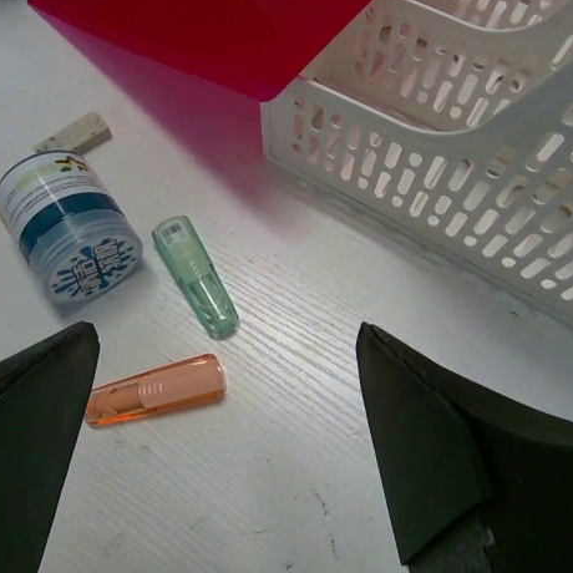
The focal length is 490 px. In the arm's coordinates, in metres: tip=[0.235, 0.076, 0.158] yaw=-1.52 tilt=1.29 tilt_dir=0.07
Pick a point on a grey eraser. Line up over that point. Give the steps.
Grey eraser: at (79, 137)
Going straight down, the gripper lands at: (251, 408)
Error right in the picture ≈ -0.126 m
Error up in the picture ≈ 0.190 m
Picture right, in the arm's axes = (cos(yaw), sin(yaw)) = (cos(-1.52), sin(-1.52)) = (0.051, -0.999)
Picture up, in the arm's axes = (-sin(yaw), cos(yaw)) = (0.999, 0.051)
Move = error right × picture right + error up × picture up = -0.126 × (0.051, -0.999) + 0.190 × (0.999, 0.051) = (0.183, 0.136) m
Target = tip + move = (0.235, 0.076) + (0.183, 0.136) = (0.418, 0.212) m
Distance to move = √(0.183² + 0.136²) = 0.228 m
Lined up to begin with (within 0.02 m)? 0.228 ≥ 0.02, so no
